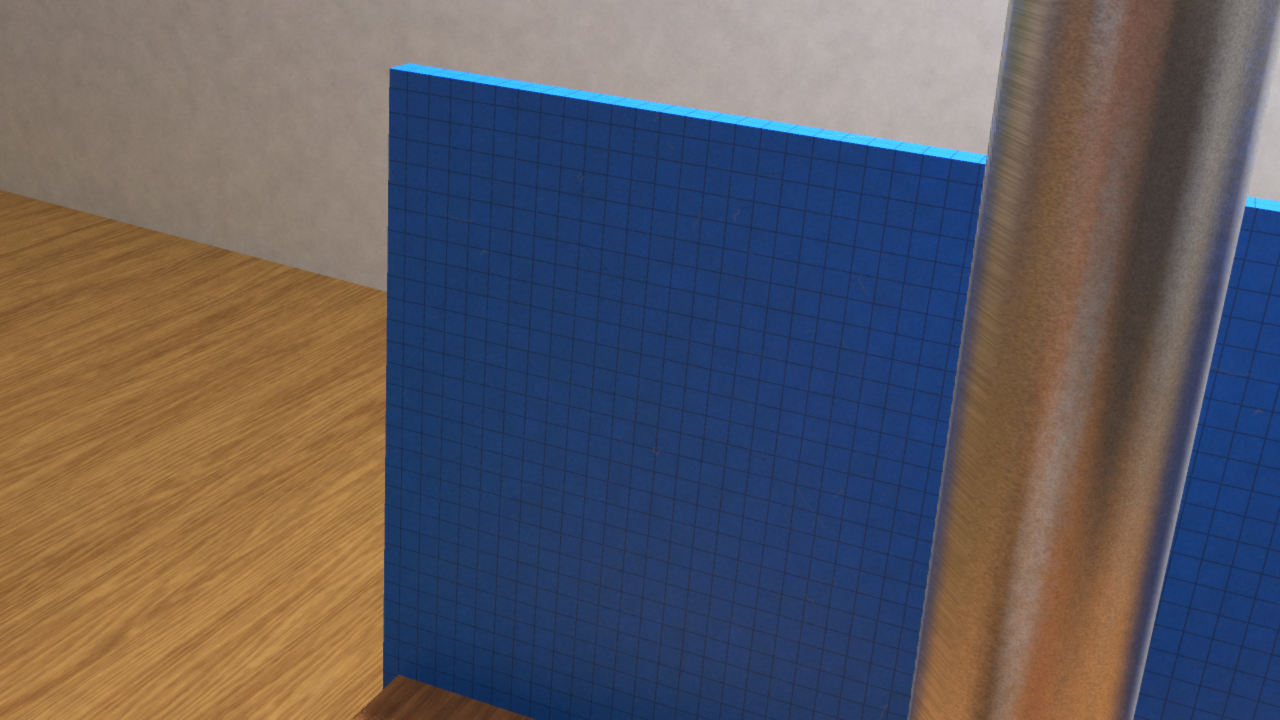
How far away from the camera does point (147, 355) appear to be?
130.01 inches

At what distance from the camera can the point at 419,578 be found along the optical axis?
2.787ft

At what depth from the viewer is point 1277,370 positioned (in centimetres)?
61.9

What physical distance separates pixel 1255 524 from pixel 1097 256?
0.314 m

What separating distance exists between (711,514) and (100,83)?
3.842 m

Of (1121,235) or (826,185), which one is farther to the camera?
(826,185)

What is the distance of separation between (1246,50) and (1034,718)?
0.216 m

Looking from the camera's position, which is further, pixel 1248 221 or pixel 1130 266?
pixel 1248 221

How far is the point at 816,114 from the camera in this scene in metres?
3.119

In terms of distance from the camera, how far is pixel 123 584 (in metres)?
2.373

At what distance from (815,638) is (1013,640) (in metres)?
0.317

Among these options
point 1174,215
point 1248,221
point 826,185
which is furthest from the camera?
point 826,185

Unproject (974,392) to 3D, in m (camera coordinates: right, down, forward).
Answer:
(0.104, 0.010, 0.434)

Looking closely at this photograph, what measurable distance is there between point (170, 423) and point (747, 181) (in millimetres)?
2521

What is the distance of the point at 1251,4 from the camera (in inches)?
14.43

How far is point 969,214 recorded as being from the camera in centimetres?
65.0

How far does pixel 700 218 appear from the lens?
704 millimetres

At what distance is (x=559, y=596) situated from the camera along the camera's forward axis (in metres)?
0.813

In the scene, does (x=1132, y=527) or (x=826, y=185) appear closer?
(x=1132, y=527)

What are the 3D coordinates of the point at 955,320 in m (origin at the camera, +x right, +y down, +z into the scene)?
(0.151, -0.019, 0.669)

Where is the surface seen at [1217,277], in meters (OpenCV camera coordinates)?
(0.165, -0.024, 0.401)

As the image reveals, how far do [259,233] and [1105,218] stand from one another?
150.63 inches

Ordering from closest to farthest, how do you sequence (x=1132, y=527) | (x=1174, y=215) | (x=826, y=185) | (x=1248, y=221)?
(x=1174, y=215), (x=1132, y=527), (x=1248, y=221), (x=826, y=185)
